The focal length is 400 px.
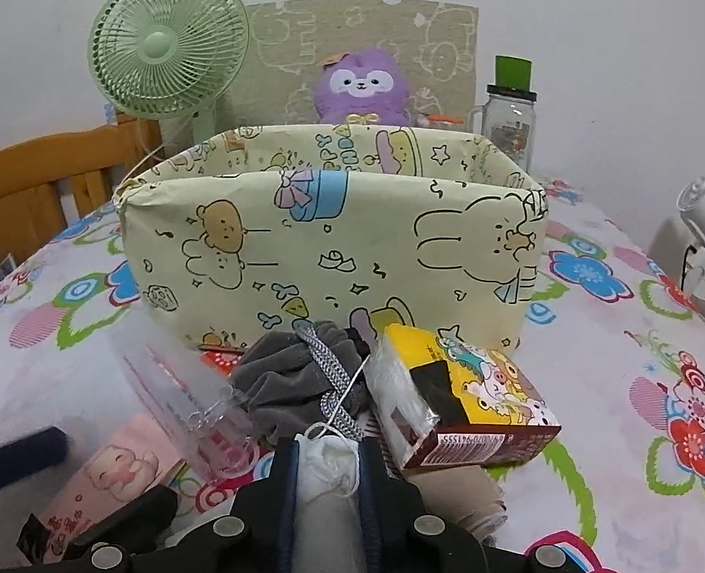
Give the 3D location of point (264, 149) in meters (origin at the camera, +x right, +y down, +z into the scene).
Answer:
(-0.066, -0.107, 0.288)

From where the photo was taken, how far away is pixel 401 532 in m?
0.069

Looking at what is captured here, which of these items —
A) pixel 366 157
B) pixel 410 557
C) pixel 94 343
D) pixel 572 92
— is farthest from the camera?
pixel 572 92

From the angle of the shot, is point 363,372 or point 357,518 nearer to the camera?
point 357,518

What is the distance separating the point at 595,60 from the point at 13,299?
0.887 m

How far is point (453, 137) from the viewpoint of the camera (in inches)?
10.57

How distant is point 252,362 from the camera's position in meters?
0.158

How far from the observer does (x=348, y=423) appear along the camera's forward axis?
14.1cm

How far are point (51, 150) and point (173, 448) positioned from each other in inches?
32.16

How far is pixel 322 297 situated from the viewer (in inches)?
6.92

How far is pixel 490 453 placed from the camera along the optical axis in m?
0.123

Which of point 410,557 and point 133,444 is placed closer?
point 410,557

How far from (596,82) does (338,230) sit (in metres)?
0.683

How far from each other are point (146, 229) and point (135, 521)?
0.406 ft

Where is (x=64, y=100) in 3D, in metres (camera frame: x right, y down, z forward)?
(-0.573, -0.418, 0.592)

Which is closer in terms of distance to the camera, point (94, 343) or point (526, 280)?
point (526, 280)

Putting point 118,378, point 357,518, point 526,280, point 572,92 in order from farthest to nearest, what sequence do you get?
point 572,92
point 118,378
point 526,280
point 357,518

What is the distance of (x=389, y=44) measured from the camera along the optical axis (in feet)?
1.837

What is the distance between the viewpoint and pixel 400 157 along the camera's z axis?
278 millimetres

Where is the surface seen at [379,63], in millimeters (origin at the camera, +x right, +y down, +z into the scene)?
(46, -347, 541)

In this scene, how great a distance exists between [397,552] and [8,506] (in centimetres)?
18.1

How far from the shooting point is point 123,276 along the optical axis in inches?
11.41

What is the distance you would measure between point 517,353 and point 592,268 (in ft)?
0.557
